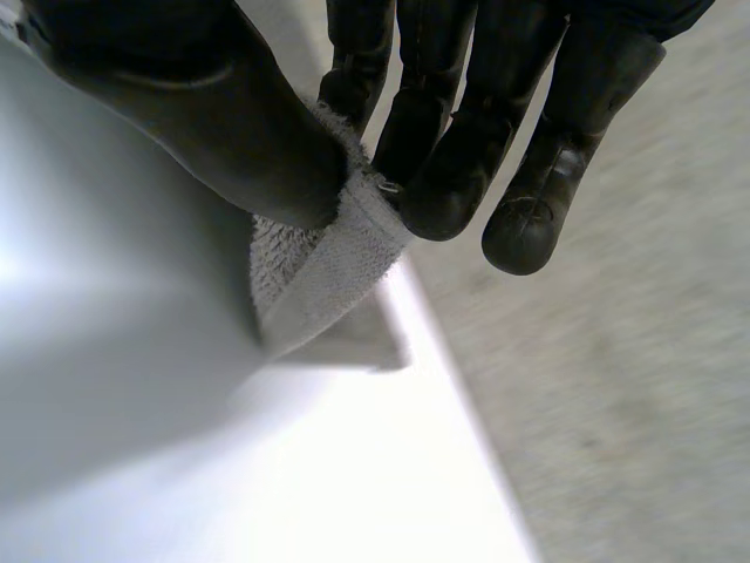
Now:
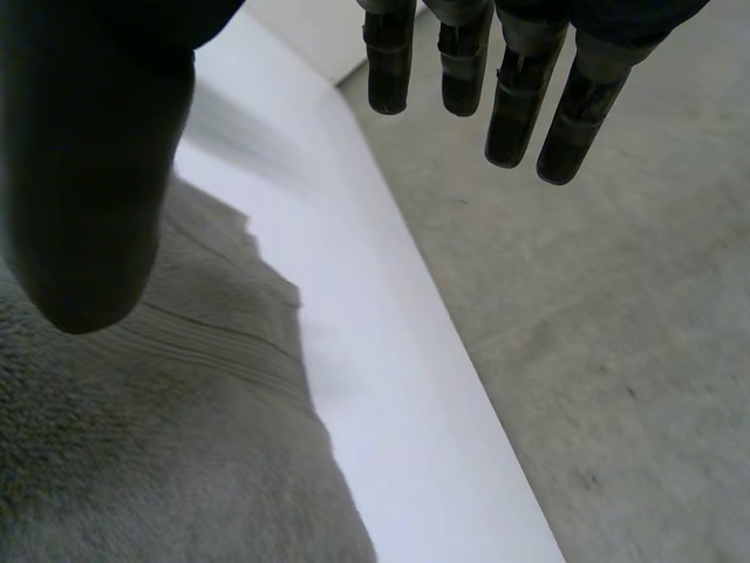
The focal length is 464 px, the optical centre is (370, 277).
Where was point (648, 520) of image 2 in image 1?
[535, 314]
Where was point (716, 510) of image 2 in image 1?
[601, 296]
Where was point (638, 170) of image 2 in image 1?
out of view
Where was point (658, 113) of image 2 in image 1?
out of view
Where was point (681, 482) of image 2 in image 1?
[571, 272]
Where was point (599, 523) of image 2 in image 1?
[486, 324]
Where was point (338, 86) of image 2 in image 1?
out of view
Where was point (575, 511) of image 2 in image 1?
[464, 315]
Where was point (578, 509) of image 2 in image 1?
[466, 312]
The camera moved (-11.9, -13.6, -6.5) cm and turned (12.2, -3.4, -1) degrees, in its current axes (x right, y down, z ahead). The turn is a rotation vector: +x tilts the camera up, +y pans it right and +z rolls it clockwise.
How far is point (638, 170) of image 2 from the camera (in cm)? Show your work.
Same point in image 1: out of view, so can't triangulate
Depth by eye ≈ 59.8 cm
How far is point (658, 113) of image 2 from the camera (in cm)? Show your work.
Same point in image 1: out of view, so can't triangulate
Depth by eye ≈ 59.7 cm
